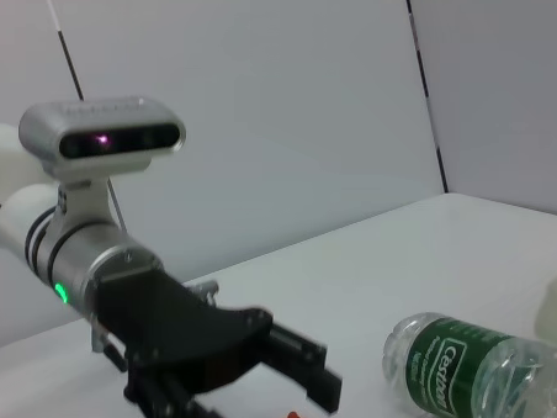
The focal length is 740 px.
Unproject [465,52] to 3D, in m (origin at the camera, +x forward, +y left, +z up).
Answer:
(0.838, -0.207, 0.174)

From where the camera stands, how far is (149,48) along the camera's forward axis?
838 millimetres

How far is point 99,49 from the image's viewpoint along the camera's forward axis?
825 mm

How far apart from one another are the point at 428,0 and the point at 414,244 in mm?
291

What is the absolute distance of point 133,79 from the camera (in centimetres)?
84.1

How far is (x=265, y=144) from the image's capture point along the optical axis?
35.24 inches

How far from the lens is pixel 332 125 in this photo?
2.990ft

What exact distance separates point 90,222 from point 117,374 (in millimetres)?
237

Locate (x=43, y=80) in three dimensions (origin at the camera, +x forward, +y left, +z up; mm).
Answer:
(812, 254, 139)

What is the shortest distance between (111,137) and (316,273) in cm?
41.5

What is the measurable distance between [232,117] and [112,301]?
1.621 ft

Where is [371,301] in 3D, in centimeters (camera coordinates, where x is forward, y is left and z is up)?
(67.3, -8.4, -8.4)

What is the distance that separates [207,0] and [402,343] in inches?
20.60

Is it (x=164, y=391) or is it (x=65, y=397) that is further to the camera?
(x=65, y=397)

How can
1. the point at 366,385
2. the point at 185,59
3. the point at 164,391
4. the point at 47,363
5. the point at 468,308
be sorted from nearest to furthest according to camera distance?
the point at 164,391 < the point at 366,385 < the point at 468,308 < the point at 47,363 < the point at 185,59

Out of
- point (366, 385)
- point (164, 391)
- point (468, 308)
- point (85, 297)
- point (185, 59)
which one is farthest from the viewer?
point (185, 59)

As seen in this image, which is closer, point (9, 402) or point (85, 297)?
point (85, 297)

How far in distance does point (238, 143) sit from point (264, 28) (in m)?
0.14

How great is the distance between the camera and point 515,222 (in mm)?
780

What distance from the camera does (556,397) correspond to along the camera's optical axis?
37.1cm

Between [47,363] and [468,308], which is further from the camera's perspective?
[47,363]

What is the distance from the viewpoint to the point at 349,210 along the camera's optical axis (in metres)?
0.94

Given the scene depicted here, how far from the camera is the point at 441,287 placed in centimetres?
66.1
